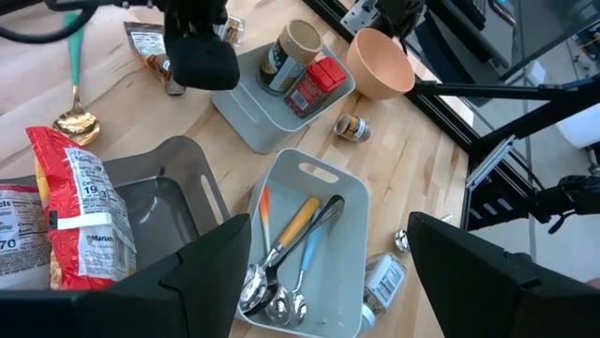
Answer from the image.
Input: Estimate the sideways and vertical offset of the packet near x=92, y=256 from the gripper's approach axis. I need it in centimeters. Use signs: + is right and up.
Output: (-14.6, -6.3)
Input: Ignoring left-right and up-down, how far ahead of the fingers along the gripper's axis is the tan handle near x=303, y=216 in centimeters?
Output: 27.0
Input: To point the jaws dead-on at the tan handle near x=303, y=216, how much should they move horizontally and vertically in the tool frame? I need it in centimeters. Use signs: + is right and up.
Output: (-1.0, -14.2)
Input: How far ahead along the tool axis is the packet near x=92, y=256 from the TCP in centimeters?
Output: 6.7
